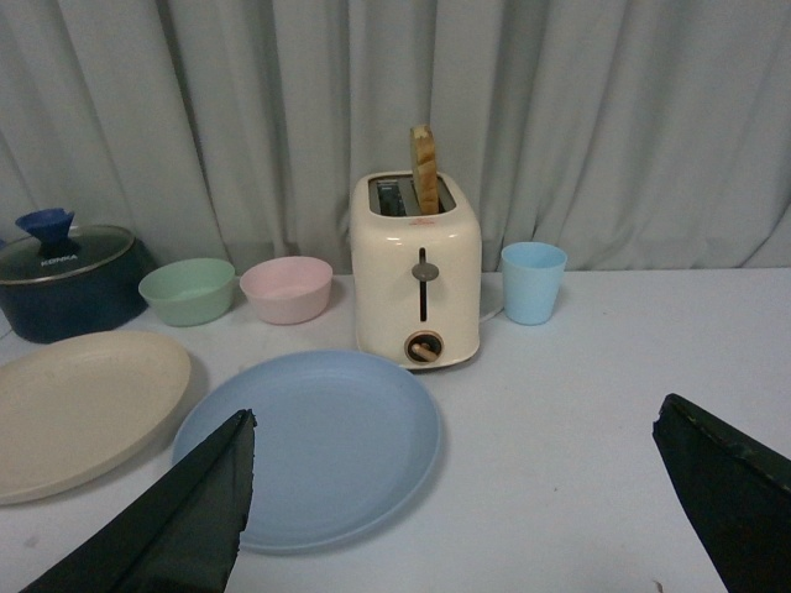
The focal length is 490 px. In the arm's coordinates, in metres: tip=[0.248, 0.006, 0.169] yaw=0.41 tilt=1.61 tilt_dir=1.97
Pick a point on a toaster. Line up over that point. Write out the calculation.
Toaster: at (415, 262)
Going straight down, the gripper lands: below the image
Offset right in the image ≈ 0.007 m
Offset up in the image ≈ 0.340 m
Image right, in the arm's axes = (cos(yaw), sin(yaw)) = (cos(0.41), sin(0.41)) = (0.917, 0.399)
Image up, in the arm's axes = (-sin(yaw), cos(yaw)) = (-0.399, 0.917)
Move = offset right * image right + offset up * image up = 0.007 * (0.917, 0.399) + 0.340 * (-0.399, 0.917) = (-0.129, 0.315) m
Target = tip + move = (0.248, 0.006) + (-0.129, 0.315) = (0.119, 0.321) m
Distance to move = sqrt((-0.129)^2 + 0.315^2) = 0.340 m
Lined up before the move (within 0.02 m)? 0.340 >= 0.02, so no
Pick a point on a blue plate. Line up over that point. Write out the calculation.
Blue plate: at (350, 426)
Going straight down, the gripper lands: below the image
Offset right in the image ≈ -0.058 m
Offset up in the image ≈ 0.271 m
Image right, in the arm's axes = (cos(yaw), sin(yaw)) = (cos(0.41), sin(0.41)) = (0.917, 0.399)
Image up, in the arm's axes = (-sin(yaw), cos(yaw)) = (-0.399, 0.917)
Move = offset right * image right + offset up * image up = -0.058 * (0.917, 0.399) + 0.271 * (-0.399, 0.917) = (-0.161, 0.225) m
Target = tip + move = (0.248, 0.006) + (-0.161, 0.225) = (0.087, 0.231) m
Distance to move = sqrt((-0.161)^2 + 0.225^2) = 0.277 m
Lined up before the move (within 0.02 m)? 0.277 >= 0.02, so no
